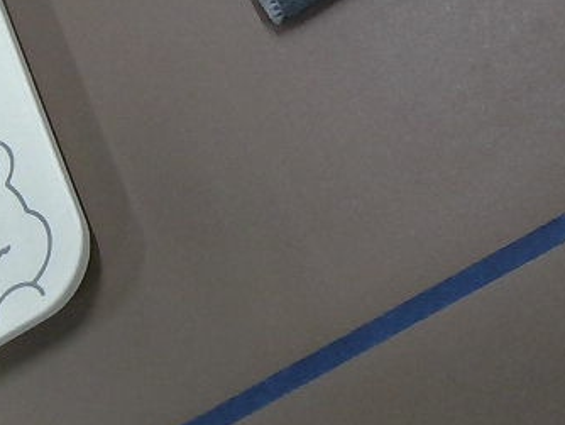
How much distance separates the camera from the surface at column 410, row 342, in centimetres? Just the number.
30.5
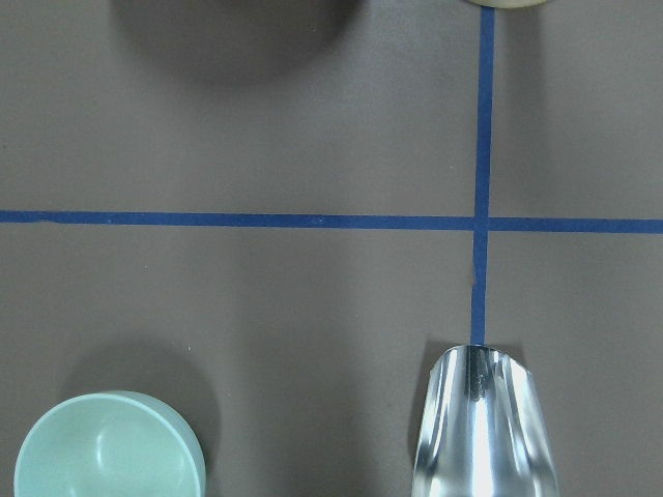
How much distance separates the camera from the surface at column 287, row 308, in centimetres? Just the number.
37.0
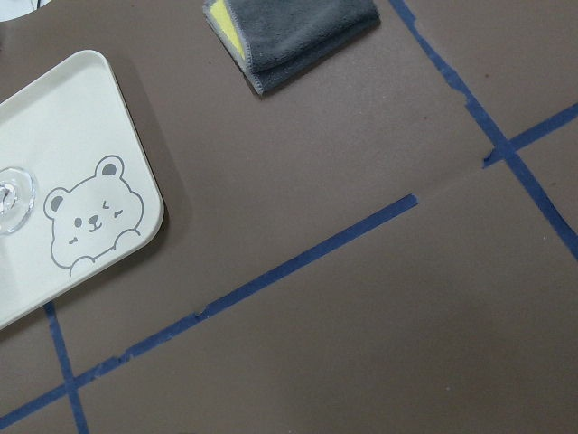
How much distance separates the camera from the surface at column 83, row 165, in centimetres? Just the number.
40.2
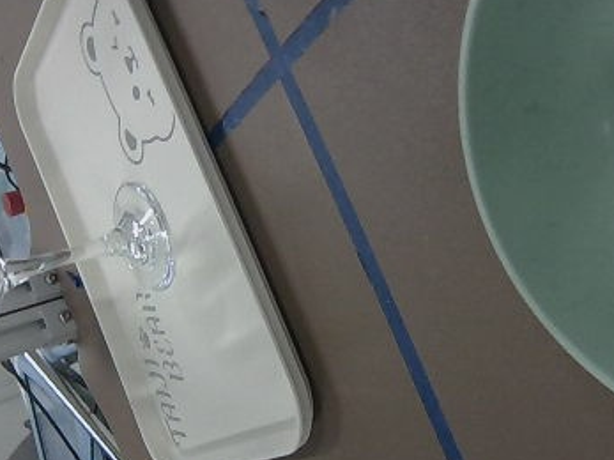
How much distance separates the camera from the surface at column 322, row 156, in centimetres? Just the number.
35.5
